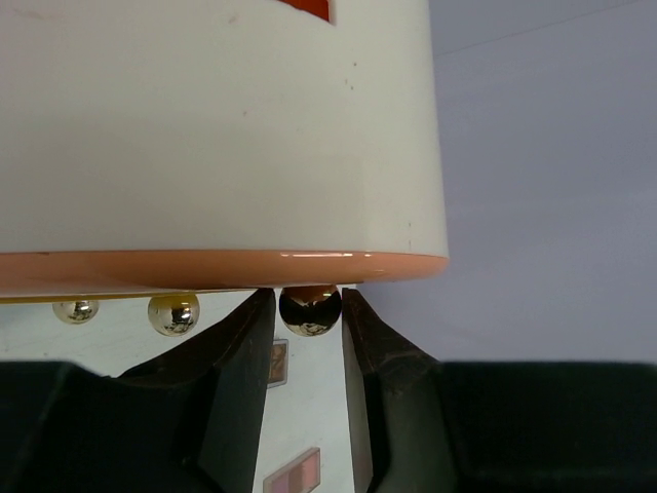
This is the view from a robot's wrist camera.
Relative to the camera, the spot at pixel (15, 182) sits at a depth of 6 centimeters.
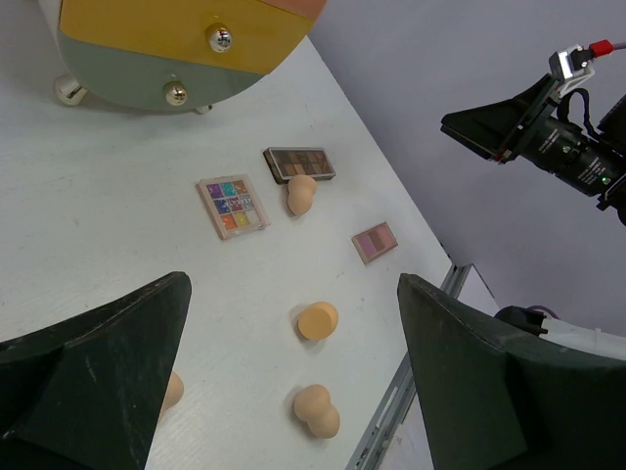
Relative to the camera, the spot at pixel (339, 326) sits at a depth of 49 centimeters.
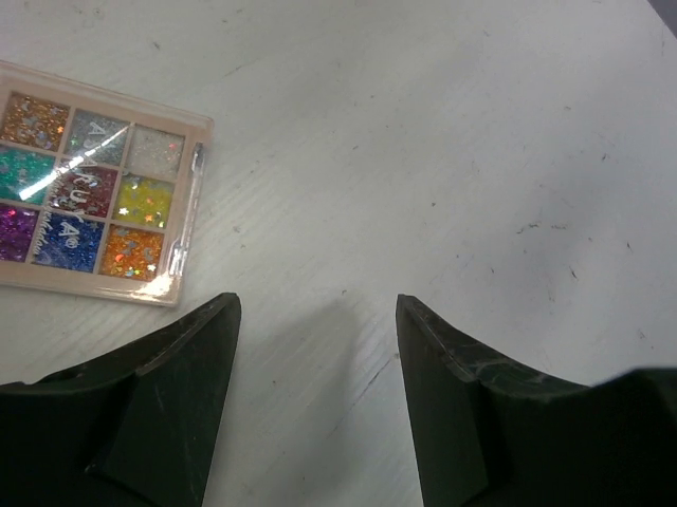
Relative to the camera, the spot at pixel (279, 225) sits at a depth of 16 centimeters.
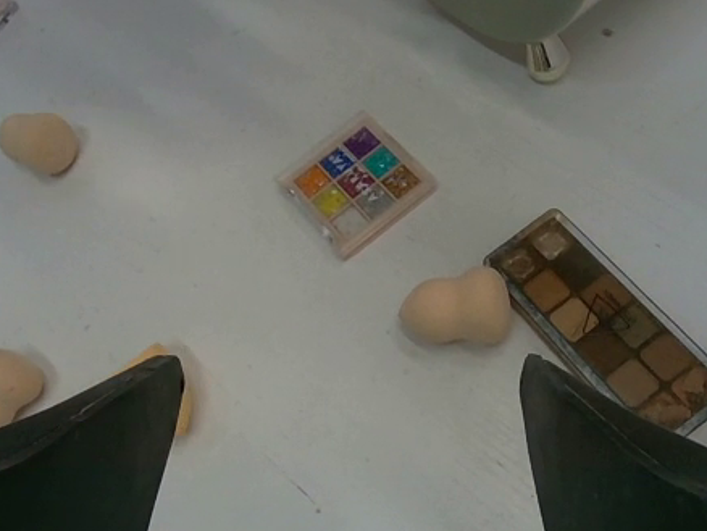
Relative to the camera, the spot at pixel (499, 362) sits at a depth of 32 centimeters.
